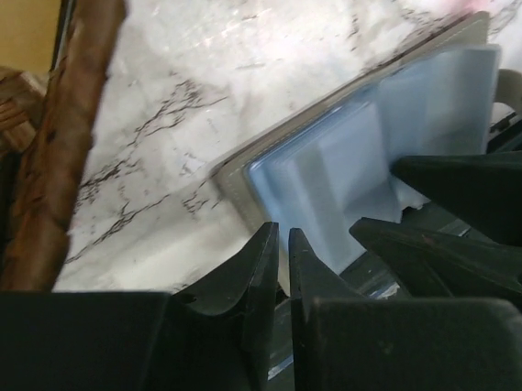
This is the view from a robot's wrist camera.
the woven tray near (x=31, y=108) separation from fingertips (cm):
9.5
